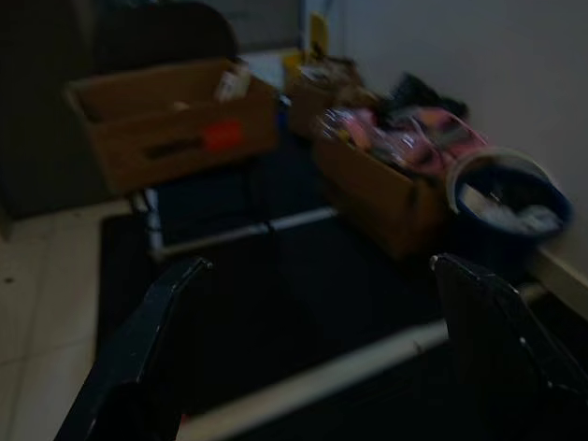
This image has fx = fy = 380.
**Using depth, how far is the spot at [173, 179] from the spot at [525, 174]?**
About 95.2 cm.

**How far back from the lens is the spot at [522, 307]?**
About 8.0 cm.

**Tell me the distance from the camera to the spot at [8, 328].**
About 107.4 cm.

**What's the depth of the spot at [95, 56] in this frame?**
About 105.6 cm.

